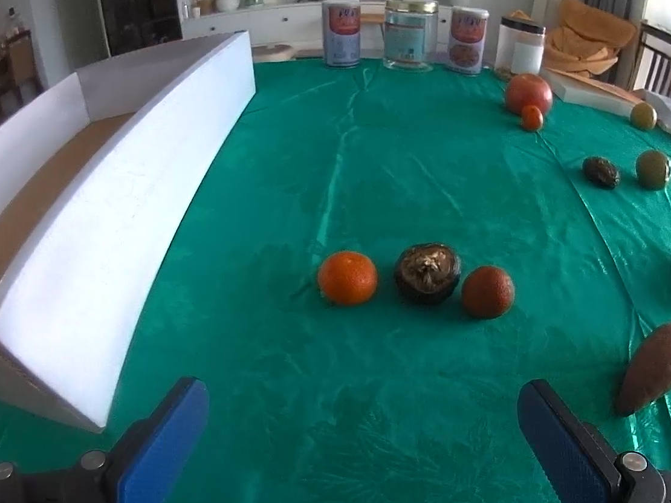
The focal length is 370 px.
- To grasp the dark mangosteen located at 428,273, what opening width is needed?
- About 4.0 centimetres
- Ranking the long white box located at 64,237 and the dark mangosteen located at 428,273 by distance from the camera, which comes out farther?
- The dark mangosteen
- please estimate depth for the green tablecloth located at 396,176
- About 32.6 centimetres
